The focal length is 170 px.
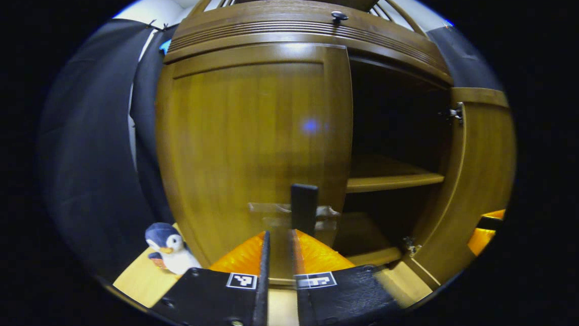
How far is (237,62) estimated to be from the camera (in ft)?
0.45

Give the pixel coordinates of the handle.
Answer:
[304,207]

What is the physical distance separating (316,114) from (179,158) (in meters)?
0.18

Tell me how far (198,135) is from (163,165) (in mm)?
82

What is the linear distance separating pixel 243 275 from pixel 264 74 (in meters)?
0.19

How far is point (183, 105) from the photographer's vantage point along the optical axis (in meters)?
0.15

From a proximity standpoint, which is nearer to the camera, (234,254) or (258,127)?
(234,254)

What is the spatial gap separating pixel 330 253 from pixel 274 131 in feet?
0.44

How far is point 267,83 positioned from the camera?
14.5cm

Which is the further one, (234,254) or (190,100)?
(190,100)

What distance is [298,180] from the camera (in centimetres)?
17.7

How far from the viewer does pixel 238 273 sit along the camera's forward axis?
6.7 cm

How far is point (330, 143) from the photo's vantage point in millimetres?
164

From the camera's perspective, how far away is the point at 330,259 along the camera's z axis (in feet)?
0.29

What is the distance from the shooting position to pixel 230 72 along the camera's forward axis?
5.55 inches

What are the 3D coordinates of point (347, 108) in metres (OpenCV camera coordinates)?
(0.061, -0.064, 0.152)

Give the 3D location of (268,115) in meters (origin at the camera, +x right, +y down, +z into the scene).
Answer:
(-0.021, -0.055, 0.157)
